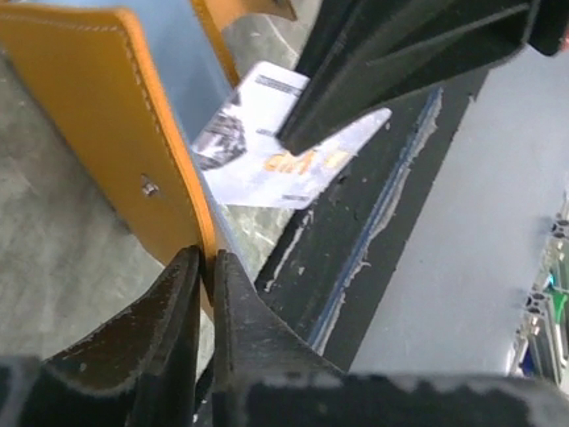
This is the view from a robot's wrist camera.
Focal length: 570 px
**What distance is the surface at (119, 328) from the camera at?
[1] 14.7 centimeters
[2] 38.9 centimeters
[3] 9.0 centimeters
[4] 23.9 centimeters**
[3] 9.0 centimeters

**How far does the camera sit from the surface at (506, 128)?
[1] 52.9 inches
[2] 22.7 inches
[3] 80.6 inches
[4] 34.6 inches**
[2] 22.7 inches

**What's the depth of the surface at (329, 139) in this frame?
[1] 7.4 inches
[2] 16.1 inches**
[1] 7.4 inches

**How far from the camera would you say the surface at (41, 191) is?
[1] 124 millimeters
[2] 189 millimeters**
[2] 189 millimeters

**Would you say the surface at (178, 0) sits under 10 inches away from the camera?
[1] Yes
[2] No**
[1] Yes

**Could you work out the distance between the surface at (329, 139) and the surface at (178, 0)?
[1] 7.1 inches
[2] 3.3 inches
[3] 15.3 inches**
[2] 3.3 inches

